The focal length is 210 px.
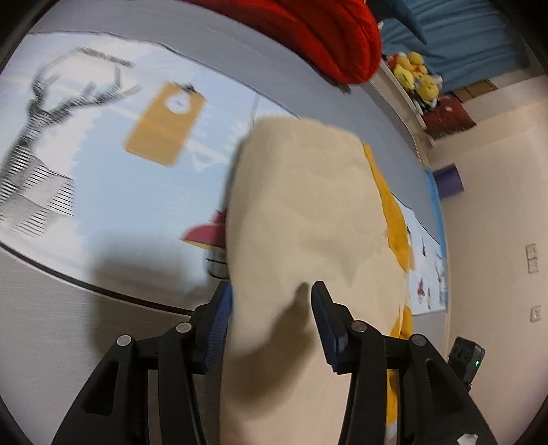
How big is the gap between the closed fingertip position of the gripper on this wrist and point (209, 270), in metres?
0.070

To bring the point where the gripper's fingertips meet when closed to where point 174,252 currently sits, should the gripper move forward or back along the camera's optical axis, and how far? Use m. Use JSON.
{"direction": "forward", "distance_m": 0.027}

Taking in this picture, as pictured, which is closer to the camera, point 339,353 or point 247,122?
point 339,353

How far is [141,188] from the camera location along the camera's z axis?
15.1cm

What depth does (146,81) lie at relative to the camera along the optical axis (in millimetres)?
162

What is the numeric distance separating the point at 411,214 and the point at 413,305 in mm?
286

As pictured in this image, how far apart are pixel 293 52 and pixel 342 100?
0.187 metres

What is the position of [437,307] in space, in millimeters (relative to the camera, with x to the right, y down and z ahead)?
(687, 319, 635)

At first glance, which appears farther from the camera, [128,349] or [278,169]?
[278,169]

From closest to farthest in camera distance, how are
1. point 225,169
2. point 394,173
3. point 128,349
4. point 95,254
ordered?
1. point 128,349
2. point 95,254
3. point 225,169
4. point 394,173

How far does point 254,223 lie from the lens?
0.476ft

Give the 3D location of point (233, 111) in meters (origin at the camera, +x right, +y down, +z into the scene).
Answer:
(-0.051, -0.150, 0.230)

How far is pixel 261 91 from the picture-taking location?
0.900ft

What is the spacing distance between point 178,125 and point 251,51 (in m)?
0.266

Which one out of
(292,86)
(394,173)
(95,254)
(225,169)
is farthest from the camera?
(394,173)

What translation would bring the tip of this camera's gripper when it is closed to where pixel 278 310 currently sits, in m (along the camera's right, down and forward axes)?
(0.004, 0.018, 0.002)

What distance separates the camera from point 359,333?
0.070 metres

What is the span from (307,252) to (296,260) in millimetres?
11

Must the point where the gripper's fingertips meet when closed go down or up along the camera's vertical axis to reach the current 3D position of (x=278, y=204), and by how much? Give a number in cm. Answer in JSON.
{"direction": "up", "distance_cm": 5.4}

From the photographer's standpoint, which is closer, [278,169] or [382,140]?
[278,169]

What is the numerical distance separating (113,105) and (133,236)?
142 mm

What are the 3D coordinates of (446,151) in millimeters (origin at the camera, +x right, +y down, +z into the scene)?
(1147, -527, 968)

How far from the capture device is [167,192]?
0.165m

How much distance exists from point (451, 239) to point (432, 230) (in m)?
0.507

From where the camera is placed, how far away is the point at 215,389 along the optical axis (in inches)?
5.62

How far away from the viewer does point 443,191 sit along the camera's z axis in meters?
1.041

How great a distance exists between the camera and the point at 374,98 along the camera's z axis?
733mm
